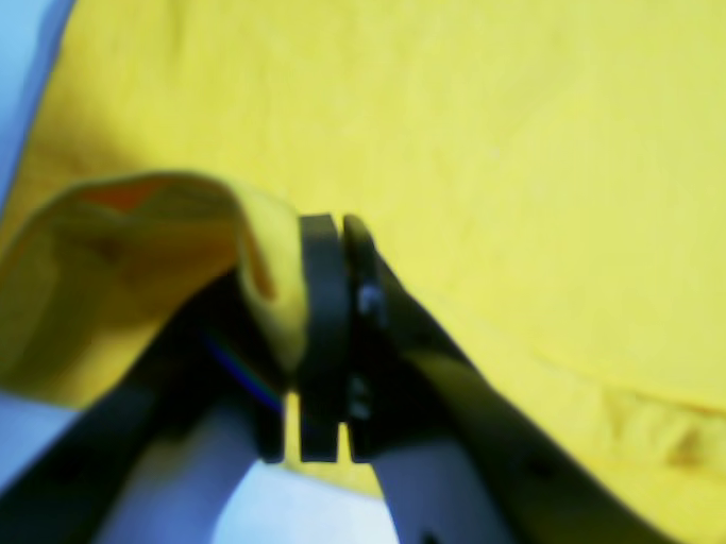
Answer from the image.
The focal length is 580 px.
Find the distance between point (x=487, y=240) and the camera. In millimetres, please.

Maybe 214 mm.

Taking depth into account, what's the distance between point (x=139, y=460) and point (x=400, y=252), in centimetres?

It comes to 14.8 cm.

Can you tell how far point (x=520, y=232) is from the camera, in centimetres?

Roughly 21.9 cm.

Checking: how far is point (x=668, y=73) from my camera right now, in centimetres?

I'd estimate 25.9 cm.

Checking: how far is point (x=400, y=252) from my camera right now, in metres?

Roughly 0.202 m.

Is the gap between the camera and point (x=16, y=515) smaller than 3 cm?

No.

